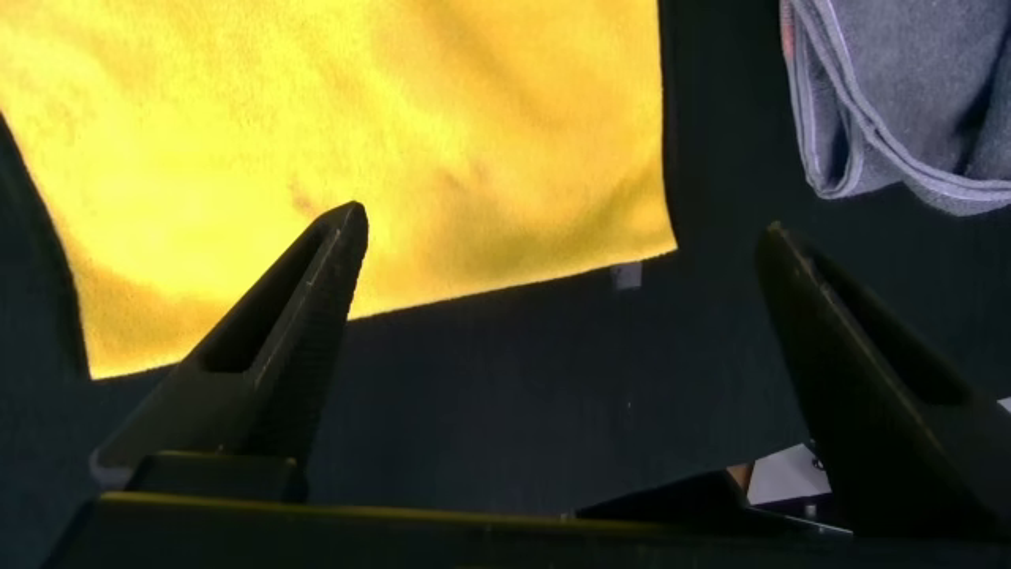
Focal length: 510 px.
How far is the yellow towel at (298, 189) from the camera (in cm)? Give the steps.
Real size: about 28.0 cm
Edge pixels: (38, 189), (664, 189)
Apparent size = 664 - 38 = 626 px
Depth = focal length * real size / apparent size = 510 * 28.0 / 626 = 22.8 cm
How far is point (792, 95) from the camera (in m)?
0.268
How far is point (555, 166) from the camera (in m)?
0.248
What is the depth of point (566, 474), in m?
0.336
